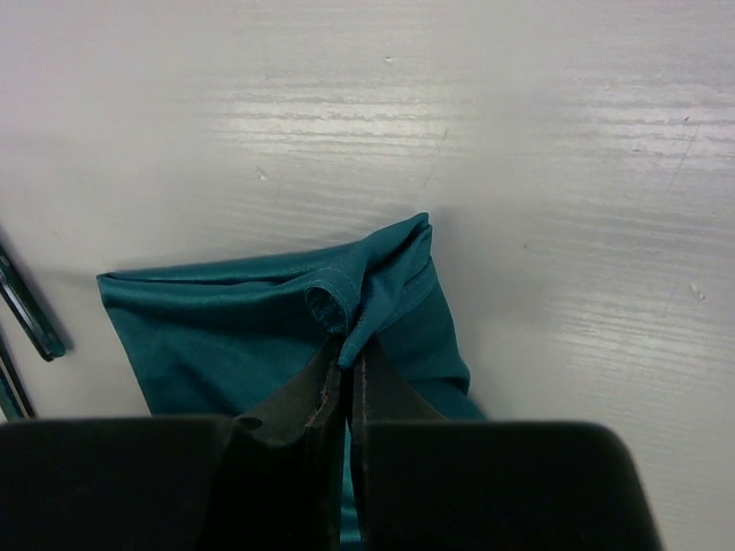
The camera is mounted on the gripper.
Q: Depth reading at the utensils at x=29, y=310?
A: About 234 millimeters
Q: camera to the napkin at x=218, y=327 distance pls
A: About 201 millimeters
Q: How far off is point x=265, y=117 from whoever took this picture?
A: About 182 millimeters
